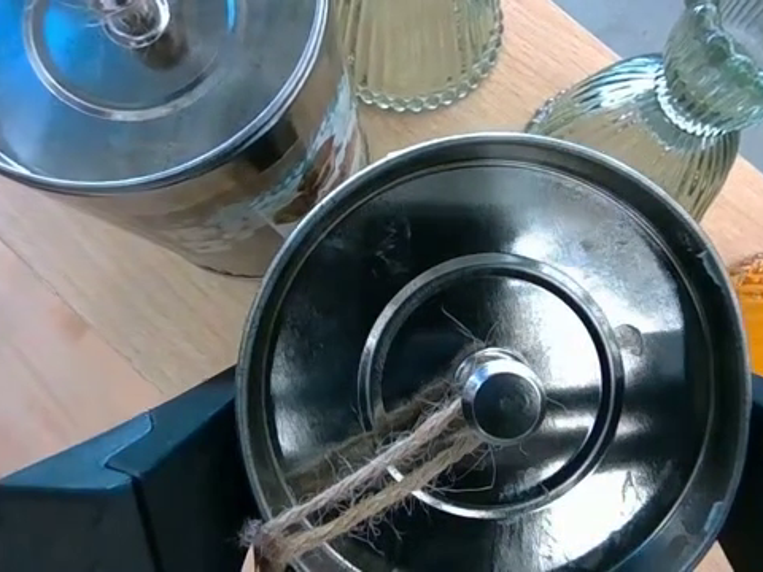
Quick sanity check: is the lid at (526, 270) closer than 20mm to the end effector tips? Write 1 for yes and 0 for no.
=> 0
